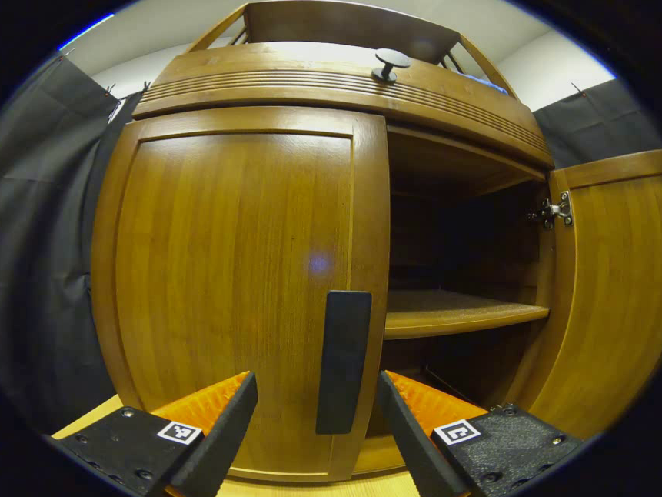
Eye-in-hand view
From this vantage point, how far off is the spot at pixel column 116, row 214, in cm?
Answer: ~14.8 cm.
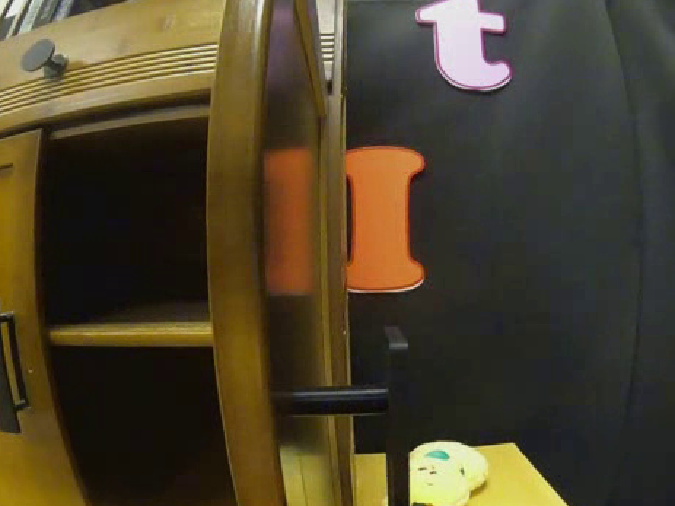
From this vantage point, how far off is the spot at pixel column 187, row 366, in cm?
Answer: ~80.4 cm.
